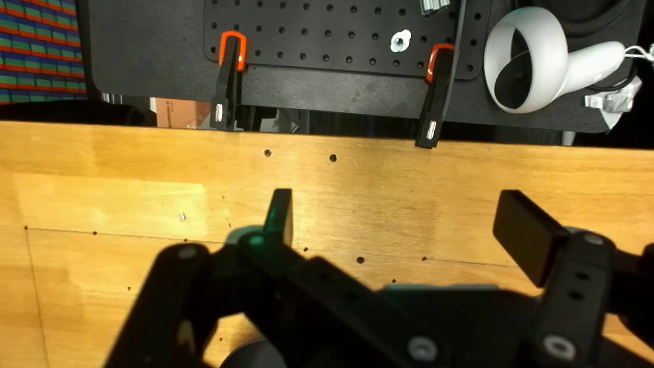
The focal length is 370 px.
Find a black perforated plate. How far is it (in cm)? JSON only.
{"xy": [330, 35], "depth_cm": 44.2}
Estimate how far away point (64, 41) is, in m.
0.99
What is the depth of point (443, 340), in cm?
7.2
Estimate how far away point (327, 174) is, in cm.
47.8
